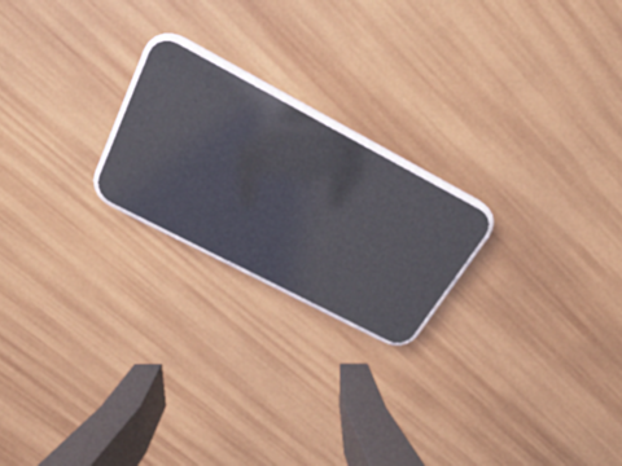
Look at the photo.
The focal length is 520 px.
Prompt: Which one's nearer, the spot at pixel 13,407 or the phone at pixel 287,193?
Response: the phone at pixel 287,193

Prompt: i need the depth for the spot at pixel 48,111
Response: ~21 centimetres

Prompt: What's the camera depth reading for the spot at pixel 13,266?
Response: ~23 centimetres

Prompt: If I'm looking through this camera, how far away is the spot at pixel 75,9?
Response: ~19 centimetres

